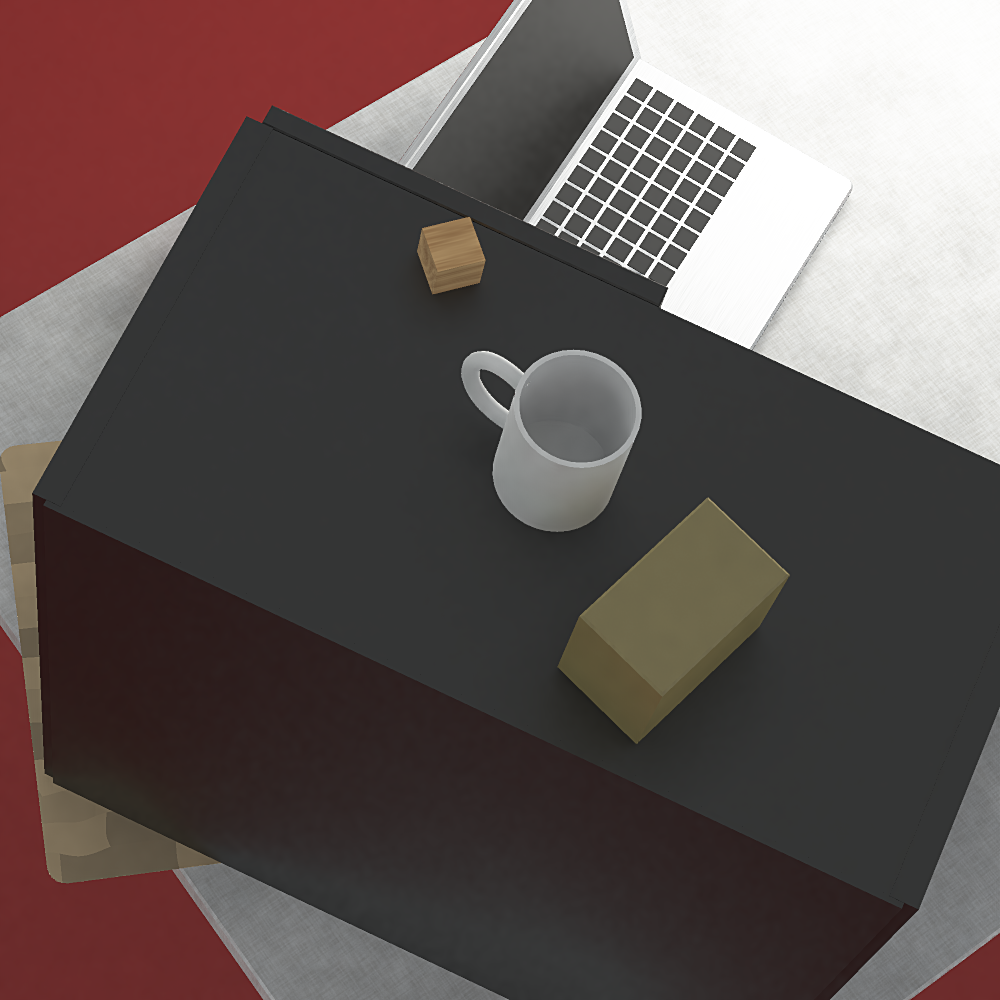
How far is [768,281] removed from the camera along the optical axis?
2345 millimetres

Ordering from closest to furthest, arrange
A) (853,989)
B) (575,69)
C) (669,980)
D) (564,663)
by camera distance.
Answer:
(564,663) → (669,980) → (853,989) → (575,69)

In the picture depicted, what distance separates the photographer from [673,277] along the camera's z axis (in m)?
2.336

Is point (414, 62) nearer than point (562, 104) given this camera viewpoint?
No

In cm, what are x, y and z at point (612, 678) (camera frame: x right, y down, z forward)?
(6.0, 9.5, 160.8)

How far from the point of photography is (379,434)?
5.576 feet

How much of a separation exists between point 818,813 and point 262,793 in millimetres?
442

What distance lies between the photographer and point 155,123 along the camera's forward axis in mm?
3057

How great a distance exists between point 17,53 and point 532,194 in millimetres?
928

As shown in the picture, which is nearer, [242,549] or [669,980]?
[242,549]

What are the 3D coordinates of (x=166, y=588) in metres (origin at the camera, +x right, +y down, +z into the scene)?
(-0.187, 0.050, 1.689)

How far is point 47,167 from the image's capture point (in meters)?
3.023

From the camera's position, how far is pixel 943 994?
2.812 meters

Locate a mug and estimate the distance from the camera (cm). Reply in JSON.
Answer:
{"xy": [566, 425], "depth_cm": 171.2}

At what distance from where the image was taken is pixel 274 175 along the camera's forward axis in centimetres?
175.4

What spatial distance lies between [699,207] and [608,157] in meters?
0.082

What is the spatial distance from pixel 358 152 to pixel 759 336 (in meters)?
0.633

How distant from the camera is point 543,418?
5.603 ft
